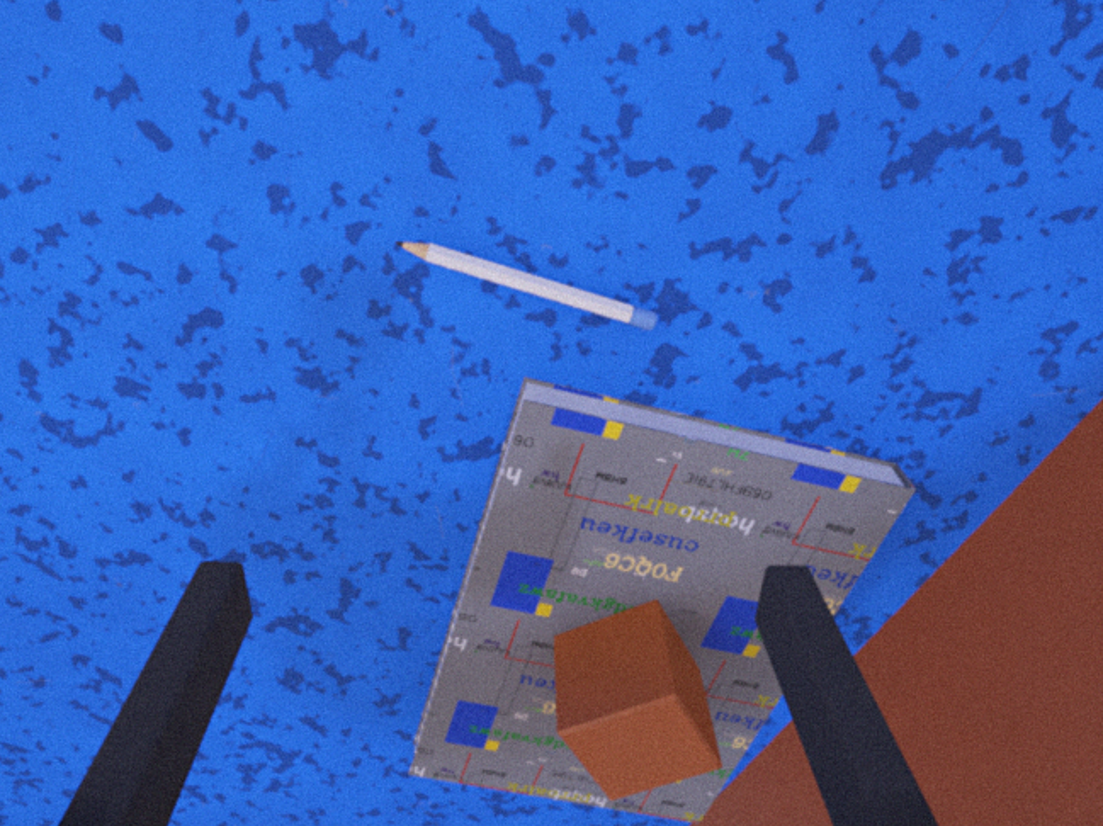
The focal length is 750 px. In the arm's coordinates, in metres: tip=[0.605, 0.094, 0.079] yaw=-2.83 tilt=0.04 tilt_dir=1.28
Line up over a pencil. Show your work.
Pencil: pixel (532, 284)
Going straight down, the gripper lands at: (518, 261)
Offset right in the image ≈ 0.005 m
Offset up in the image ≈ -0.006 m
Image right, in the arm's axes = (cos(yaw), sin(yaw)) = (cos(-2.83), sin(-2.83)) = (-0.952, -0.307)
Image up, in the arm's axes = (-sin(yaw), cos(yaw)) = (0.307, -0.952)
Move = offset right · image right + offset up · image up = 0.005 · (-0.952, -0.307) + (-0.006) · (0.307, -0.952) = (-0.007, 0.004) m
Target = tip + move = (0.605, 0.094) + (-0.007, 0.004) = (0.598, 0.098) m
Length of the move = √((-0.007)² + 0.004²) = 0.008 m
Lined up before the move (within 0.02 m)? 0.008 < 0.02, so yes
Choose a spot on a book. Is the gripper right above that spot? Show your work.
Book: pixel (622, 544)
Going straight down, the gripper lands at: (518, 261)
Offset right in the image ≈ 0.048 m
Offset up in the image ≈ -0.122 m
Image right, in the arm's axes = (cos(yaw), sin(yaw)) = (cos(-2.83), sin(-2.83)) = (-0.952, -0.307)
Image up, in the arm's axes = (-sin(yaw), cos(yaw)) = (0.307, -0.952)
Move = offset right · image right + offset up · image up = 0.048 · (-0.952, -0.307) + (-0.122) · (0.307, -0.952) = (-0.083, 0.101) m
Target = tip + move = (0.605, 0.094) + (-0.083, 0.101) = (0.522, 0.195) m
Length of the move = √((-0.083)² + 0.101²) = 0.131 m
Lined up (within 0.02 m)? 0.131 ≥ 0.02, so no
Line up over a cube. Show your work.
Cube: pixel (633, 702)
Going straight down, the gripper lands at: (518, 261)
Offset right in the image ≈ 0.050 m
Offset up in the image ≈ -0.161 m
Image right, in the arm's axes = (cos(yaw), sin(yaw)) = (cos(-2.83), sin(-2.83)) = (-0.952, -0.307)
Image up, in the arm's axes = (-sin(yaw), cos(yaw)) = (0.307, -0.952)
Move = offset right · image right + offset up · image up = 0.050 · (-0.952, -0.307) + (-0.161) · (0.307, -0.952) = (-0.097, 0.138) m
Target = tip + move = (0.605, 0.094) + (-0.097, 0.138) = (0.508, 0.232) m
Length of the move = √((-0.097)² + 0.138²) = 0.169 m
Lined up before the move (within 0.02 m)? 0.169 ≥ 0.02, so no
